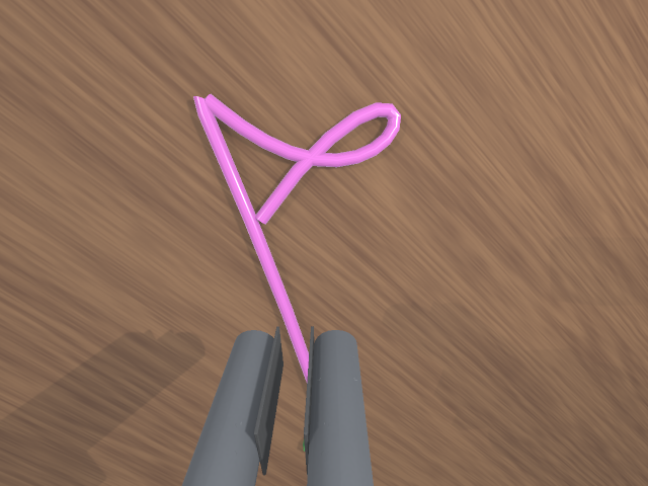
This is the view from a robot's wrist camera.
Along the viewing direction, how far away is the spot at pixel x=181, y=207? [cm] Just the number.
14.4
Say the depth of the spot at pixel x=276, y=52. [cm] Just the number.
13.6
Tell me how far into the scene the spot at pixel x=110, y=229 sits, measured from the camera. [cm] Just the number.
14.2
